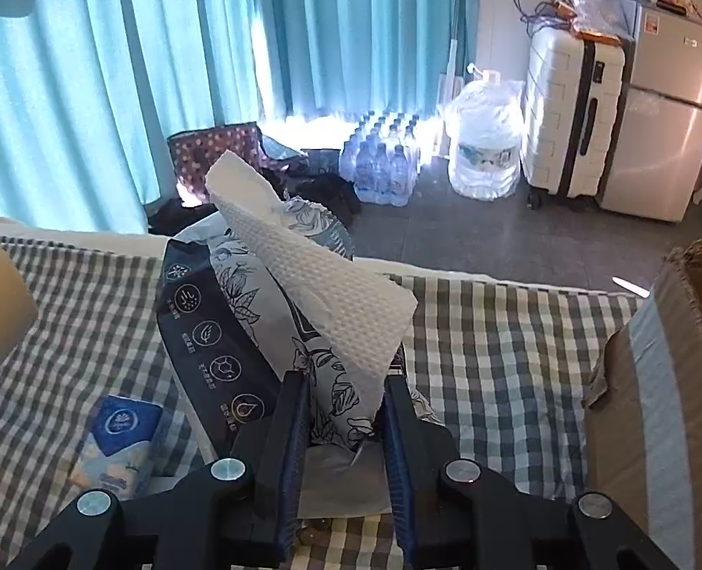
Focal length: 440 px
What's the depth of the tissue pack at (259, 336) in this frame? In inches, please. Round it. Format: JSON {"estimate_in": 5}
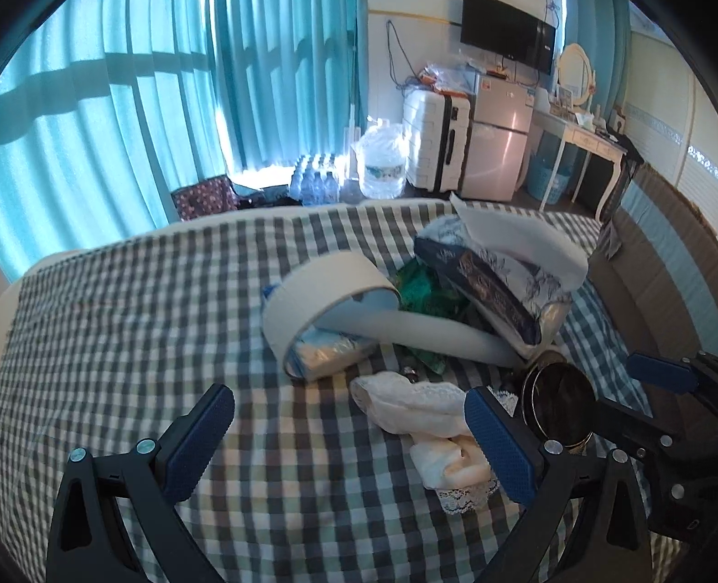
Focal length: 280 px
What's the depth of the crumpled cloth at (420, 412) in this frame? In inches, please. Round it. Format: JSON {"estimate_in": 5}
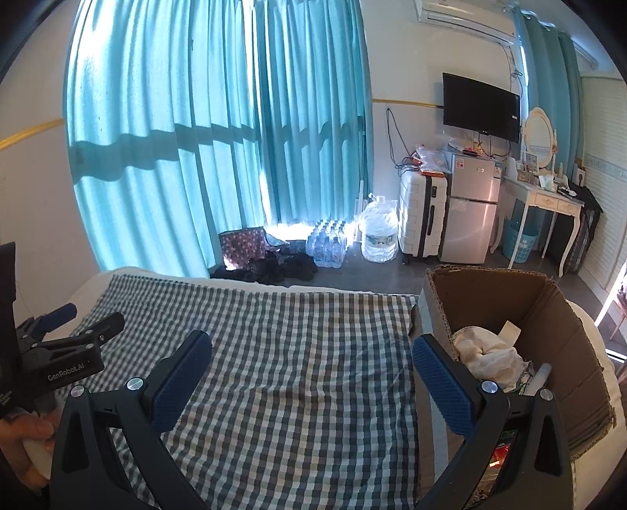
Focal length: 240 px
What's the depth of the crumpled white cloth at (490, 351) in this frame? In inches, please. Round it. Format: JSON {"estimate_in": 8}
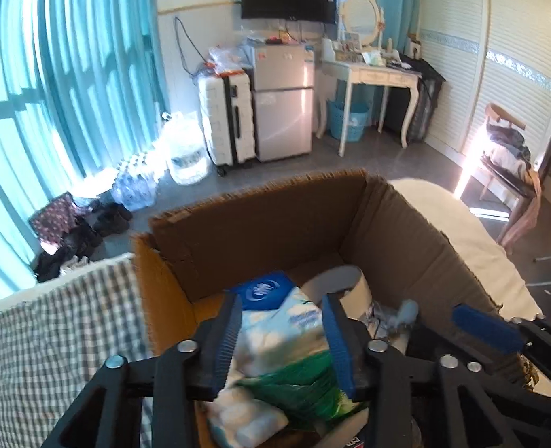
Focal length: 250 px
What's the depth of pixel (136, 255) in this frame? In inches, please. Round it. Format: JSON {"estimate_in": 6}
